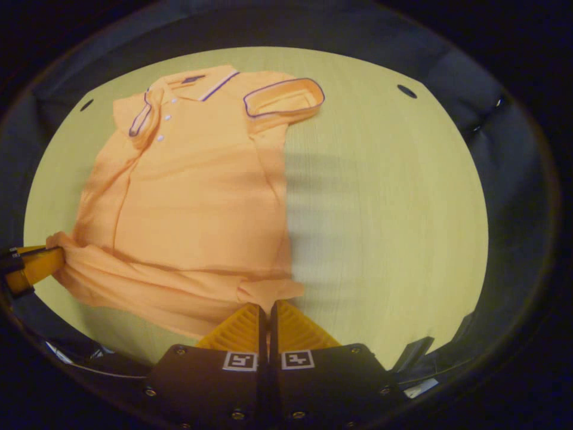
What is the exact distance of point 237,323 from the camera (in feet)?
0.323

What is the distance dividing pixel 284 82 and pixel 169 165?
0.198 metres

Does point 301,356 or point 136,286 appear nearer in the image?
point 301,356

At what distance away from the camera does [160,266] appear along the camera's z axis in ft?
0.507

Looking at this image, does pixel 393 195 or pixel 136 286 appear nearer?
pixel 136 286

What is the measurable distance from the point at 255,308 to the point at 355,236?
0.124 metres

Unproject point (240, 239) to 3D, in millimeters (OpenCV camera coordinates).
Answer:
(-42, 25, 172)

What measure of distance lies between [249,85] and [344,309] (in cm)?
36.9

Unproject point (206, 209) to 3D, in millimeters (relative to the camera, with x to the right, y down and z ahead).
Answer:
(-78, -6, 175)

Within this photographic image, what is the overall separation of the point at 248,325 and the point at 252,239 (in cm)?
9.1

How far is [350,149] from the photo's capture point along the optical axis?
214 millimetres

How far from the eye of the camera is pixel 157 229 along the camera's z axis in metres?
0.164

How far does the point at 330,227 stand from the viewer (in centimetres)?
18.7

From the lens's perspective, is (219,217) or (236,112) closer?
(219,217)

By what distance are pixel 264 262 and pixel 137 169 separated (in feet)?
0.658

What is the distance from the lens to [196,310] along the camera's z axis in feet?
0.466

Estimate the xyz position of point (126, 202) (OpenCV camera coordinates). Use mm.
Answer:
(-187, -18, 166)

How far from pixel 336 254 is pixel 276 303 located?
0.269ft

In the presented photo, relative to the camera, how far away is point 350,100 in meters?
0.244

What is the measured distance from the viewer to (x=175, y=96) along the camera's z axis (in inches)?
8.44

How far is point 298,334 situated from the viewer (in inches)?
3.46
